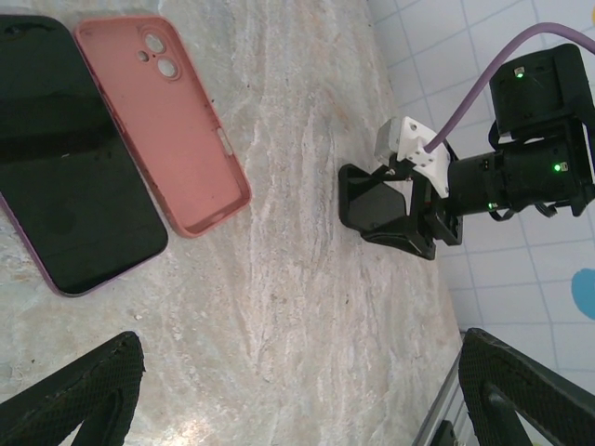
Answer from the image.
length the pink case please

Approximately 15 cm

Tell me which of the pink case and the phone is more distant from the lens.

The pink case

Based on this photo, what's the distance between the pink case at (162, 120) and the phone at (65, 159)?

Approximately 8 cm

